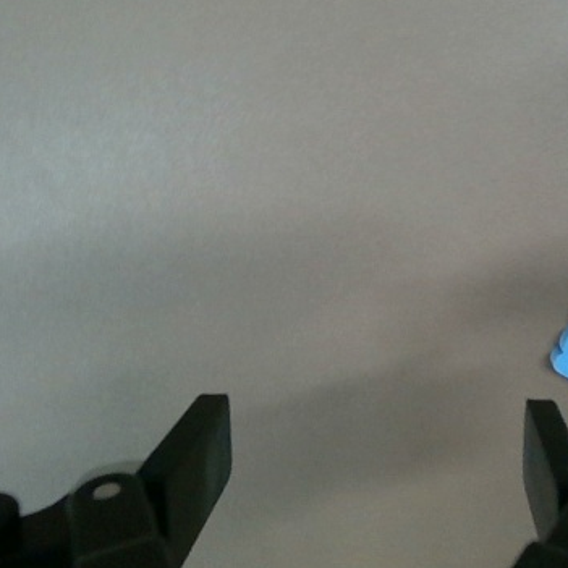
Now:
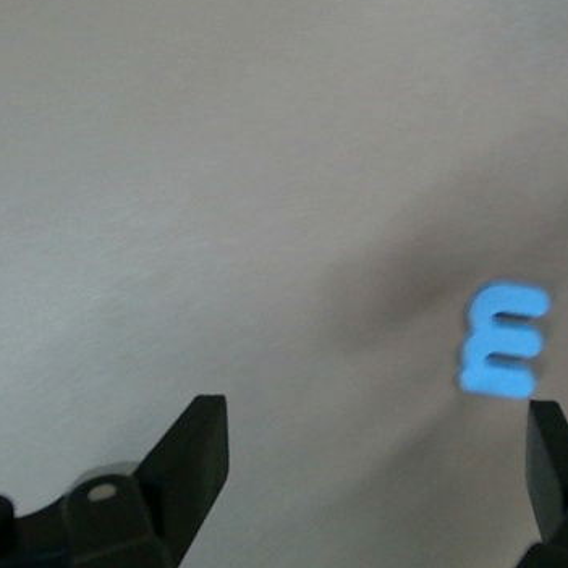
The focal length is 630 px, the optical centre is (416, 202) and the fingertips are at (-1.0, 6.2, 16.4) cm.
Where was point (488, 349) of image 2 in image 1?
out of view
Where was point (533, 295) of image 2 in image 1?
out of view
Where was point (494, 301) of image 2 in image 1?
out of view
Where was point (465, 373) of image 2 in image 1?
[559, 357]
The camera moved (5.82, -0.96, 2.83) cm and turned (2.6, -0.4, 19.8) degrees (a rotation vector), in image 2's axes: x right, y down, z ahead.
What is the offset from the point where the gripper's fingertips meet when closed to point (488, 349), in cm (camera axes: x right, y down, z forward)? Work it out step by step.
Match in image 1: out of view, so can't triangulate
Depth by eye ≈ 20.4 cm
Right of the camera = (x − centre x) × depth / focal length = (488 − 416) × 20.4 / 630 = 2.3 cm
Down from the camera = (y − centre y) × depth / focal length = (349 − 202) × 20.4 / 630 = 4.8 cm
From the fingertips = (right, down, depth) − fingertips = (2.3, 4.8, 20.4) − (-1.0, 6.2, 16.4) = (3.3, -1.4, 4.0) cm
Is that point where the fingertips would close? no
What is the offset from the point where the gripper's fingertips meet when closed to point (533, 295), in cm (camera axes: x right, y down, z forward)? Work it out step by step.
Match in image 1: out of view, so can't triangulate
Depth by eye ≈ 20.1 cm
Right of the camera = (x − centre x) × depth / focal length = (533 − 416) × 20.1 / 630 = 3.7 cm
Down from the camera = (y − centre y) × depth / focal length = (295 − 202) × 20.1 / 630 = 3.0 cm
From the fingertips = (right, down, depth) − fingertips = (3.7, 3.0, 20.1) − (-1.0, 6.2, 16.4) = (4.7, -3.2, 3.7) cm
Is that point where the fingertips would close? no
